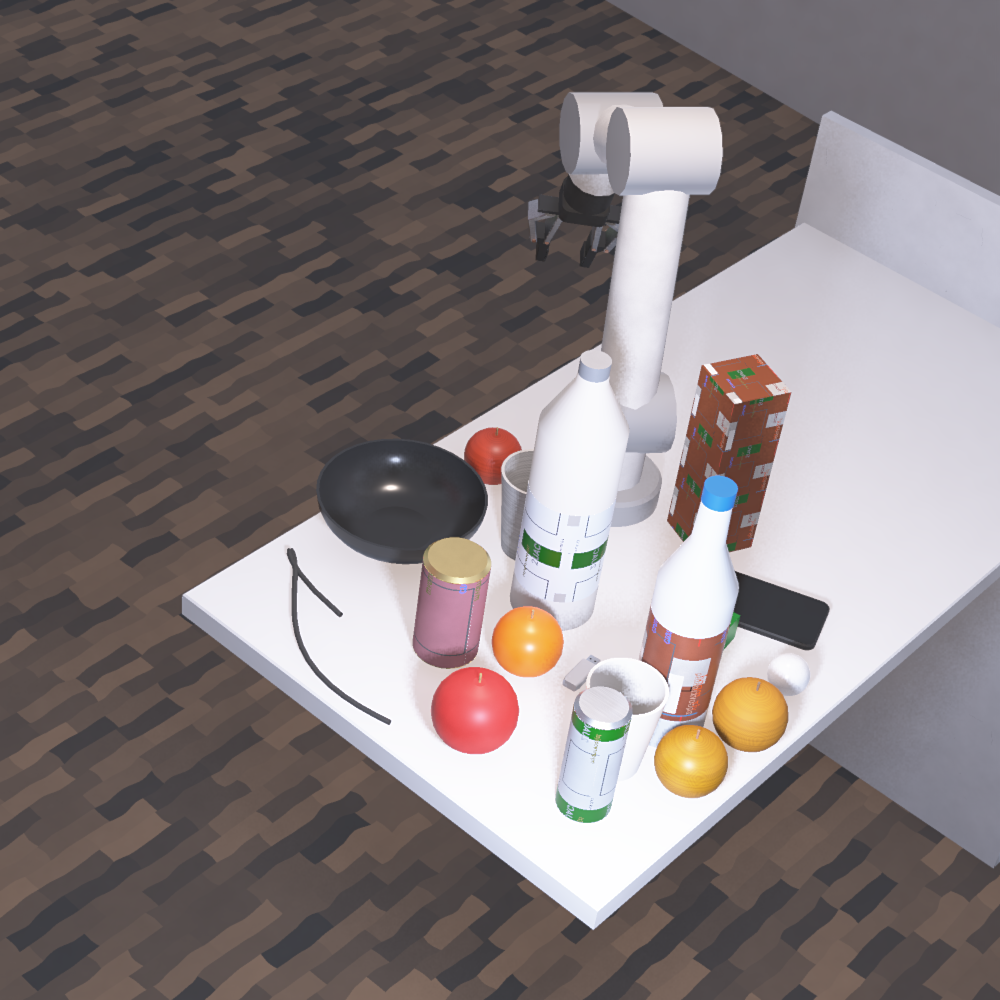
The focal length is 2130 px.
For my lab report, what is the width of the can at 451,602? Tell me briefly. Edge to edge, the can at 451,602 spans 0.06 metres.
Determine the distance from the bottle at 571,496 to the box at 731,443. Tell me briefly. The distance of the bottle at 571,496 from the box at 731,443 is about 0.22 metres.
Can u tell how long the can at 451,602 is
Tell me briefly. The longest visible dimension of the can at 451,602 is 0.13 metres.
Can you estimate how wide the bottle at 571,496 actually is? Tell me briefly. The bottle at 571,496 measures 0.08 metres across.
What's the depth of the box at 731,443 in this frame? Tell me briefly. The box at 731,443 lies at roughly 2.17 metres from the camera.
